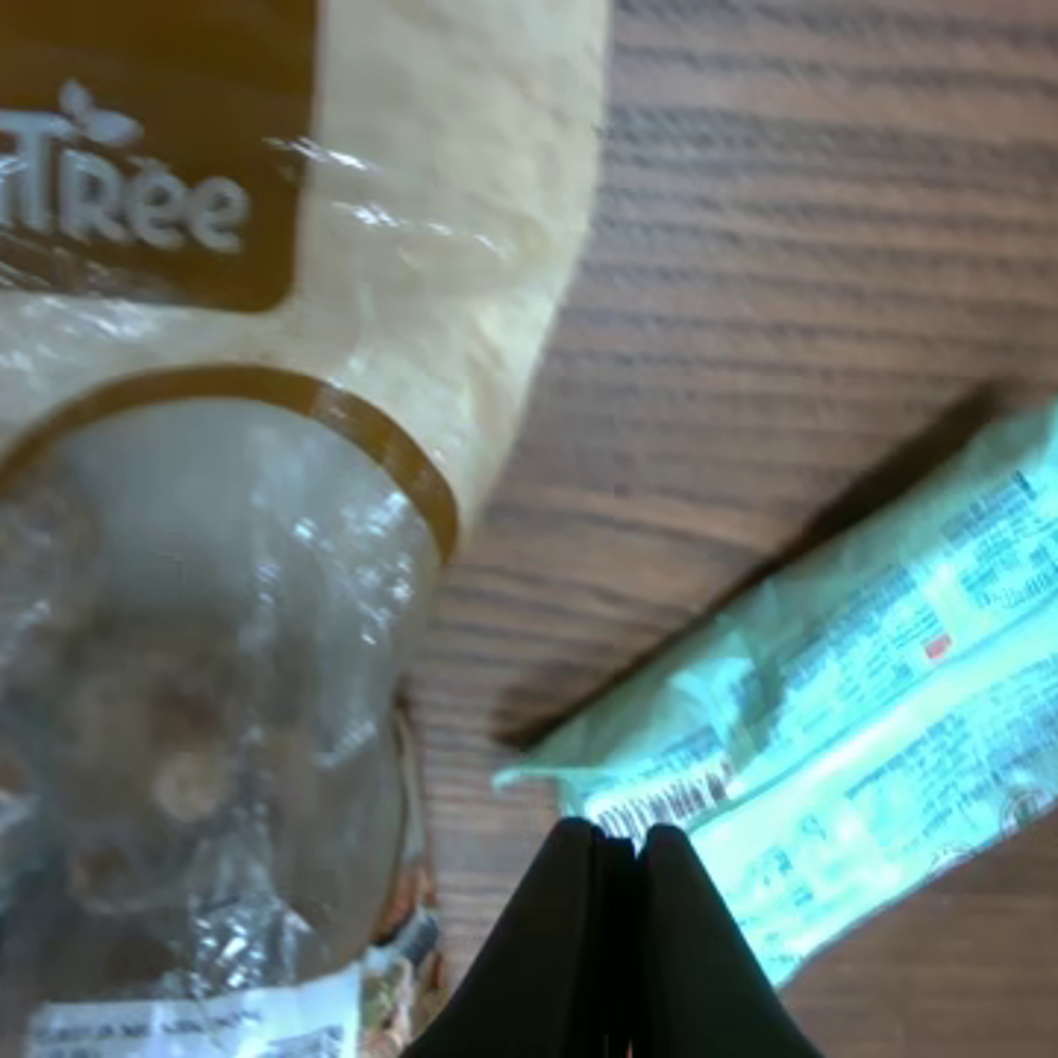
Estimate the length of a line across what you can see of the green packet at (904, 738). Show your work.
Physical size ≈ 6.7 cm
Edges: (789, 571), (979, 847)
Size in pixels = √((979 - 789)² + (847 - 571)²) = 335 px
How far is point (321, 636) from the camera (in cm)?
14.4
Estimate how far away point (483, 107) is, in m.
0.140
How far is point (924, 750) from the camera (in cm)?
17.7
